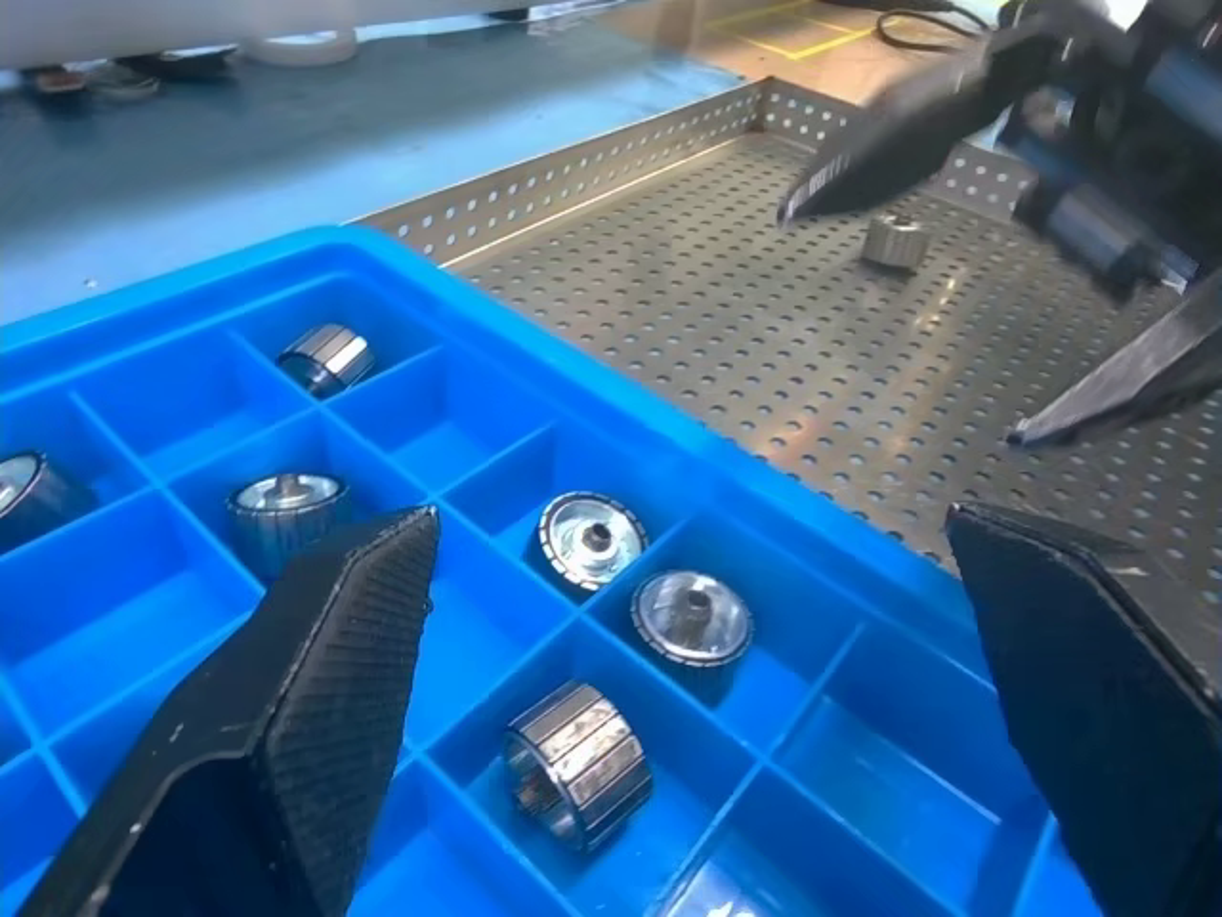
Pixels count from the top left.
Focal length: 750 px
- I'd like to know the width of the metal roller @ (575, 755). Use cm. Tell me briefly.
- The true width of the metal roller @ (575, 755) is 3.4 centimetres.
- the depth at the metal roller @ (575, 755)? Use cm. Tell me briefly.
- The metal roller @ (575, 755) sits 17.1 centimetres from the camera.
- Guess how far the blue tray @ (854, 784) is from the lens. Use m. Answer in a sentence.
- The blue tray @ (854, 784) lies at roughly 0.195 metres from the camera.
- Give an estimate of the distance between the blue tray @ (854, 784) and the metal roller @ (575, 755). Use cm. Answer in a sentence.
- The direct distance between the blue tray @ (854, 784) and the metal roller @ (575, 755) works out to 7.8 centimetres.
